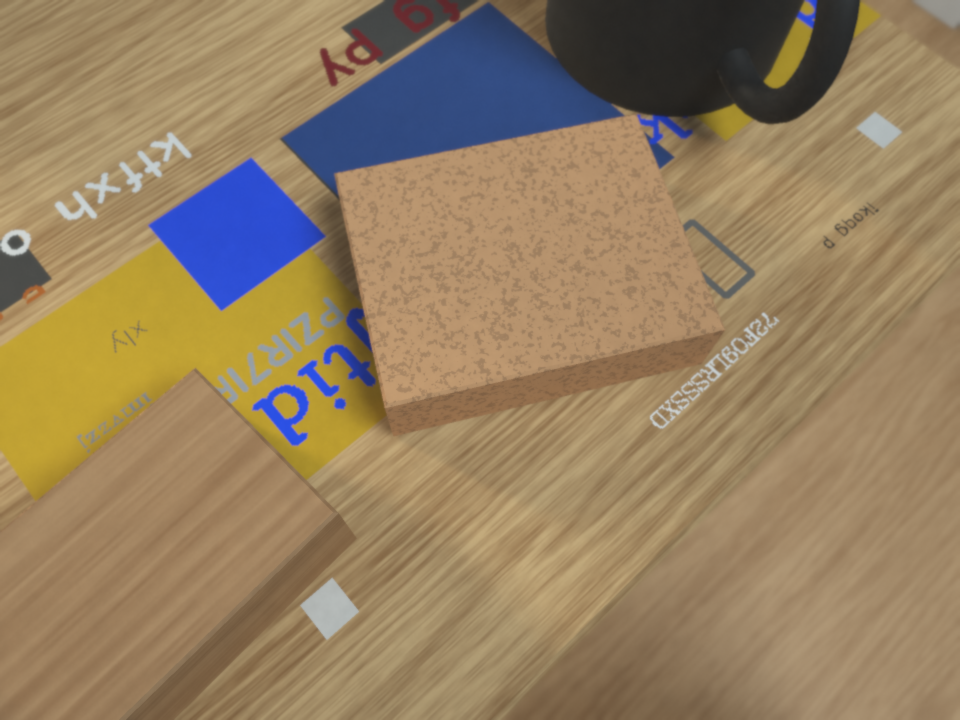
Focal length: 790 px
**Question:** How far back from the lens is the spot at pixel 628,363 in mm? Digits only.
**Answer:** 210

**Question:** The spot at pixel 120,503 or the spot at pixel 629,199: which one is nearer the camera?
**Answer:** spot at pixel 120,503

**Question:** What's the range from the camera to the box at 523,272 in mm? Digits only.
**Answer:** 210

